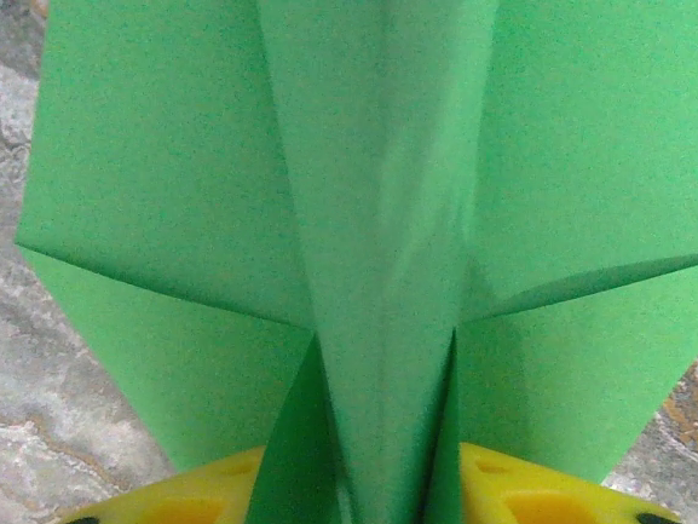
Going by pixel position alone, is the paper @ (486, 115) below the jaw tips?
No.

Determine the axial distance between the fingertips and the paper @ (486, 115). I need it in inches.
Approximately 0.5in.

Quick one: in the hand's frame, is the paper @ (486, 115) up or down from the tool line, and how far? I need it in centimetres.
6.4cm up.

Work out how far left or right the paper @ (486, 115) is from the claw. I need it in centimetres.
2.0cm right.

